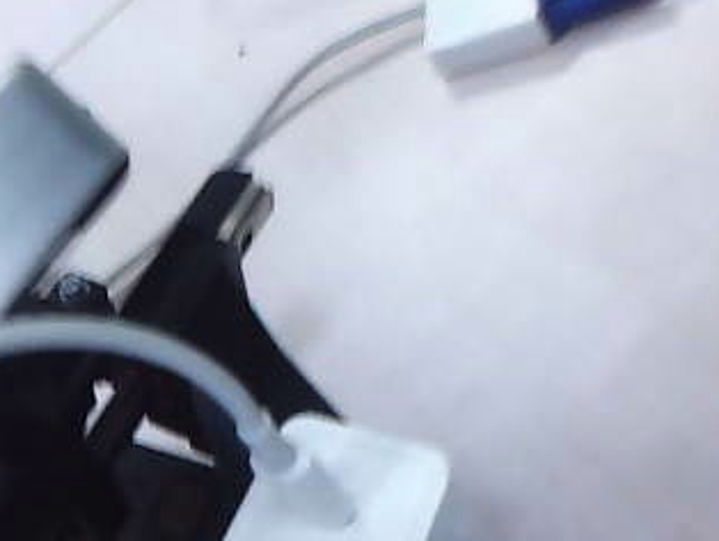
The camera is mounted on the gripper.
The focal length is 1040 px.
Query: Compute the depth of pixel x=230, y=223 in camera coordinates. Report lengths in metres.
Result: about 0.238 m
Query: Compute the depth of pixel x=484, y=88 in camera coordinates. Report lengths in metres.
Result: about 0.355 m
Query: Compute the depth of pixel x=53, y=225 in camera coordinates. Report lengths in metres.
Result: about 0.153 m
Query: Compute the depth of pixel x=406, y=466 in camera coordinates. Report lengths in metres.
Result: about 0.190 m
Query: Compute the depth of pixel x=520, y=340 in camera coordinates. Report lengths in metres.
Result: about 0.298 m
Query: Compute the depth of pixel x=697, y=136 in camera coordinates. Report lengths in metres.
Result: about 0.305 m
